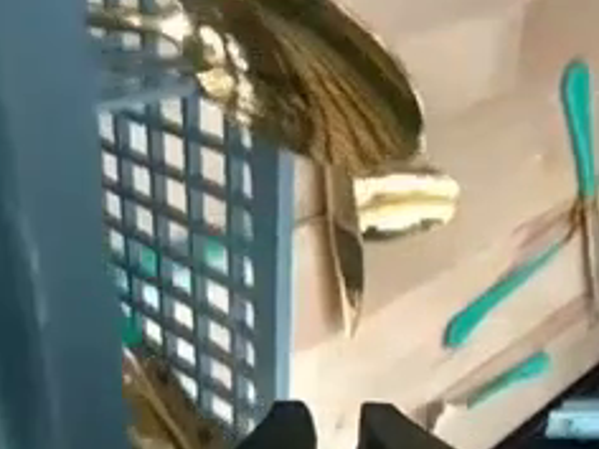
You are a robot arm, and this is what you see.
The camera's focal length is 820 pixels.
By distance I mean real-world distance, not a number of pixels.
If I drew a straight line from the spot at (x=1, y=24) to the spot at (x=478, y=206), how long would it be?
437 mm

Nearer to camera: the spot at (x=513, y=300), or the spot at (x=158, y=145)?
the spot at (x=158, y=145)

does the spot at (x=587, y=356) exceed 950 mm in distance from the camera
no

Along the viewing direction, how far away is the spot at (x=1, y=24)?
74 mm

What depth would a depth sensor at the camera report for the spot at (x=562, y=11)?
491 mm

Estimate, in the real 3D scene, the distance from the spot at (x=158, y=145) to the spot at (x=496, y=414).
483 mm

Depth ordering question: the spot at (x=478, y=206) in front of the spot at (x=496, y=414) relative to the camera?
yes

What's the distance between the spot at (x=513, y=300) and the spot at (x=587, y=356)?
167 mm

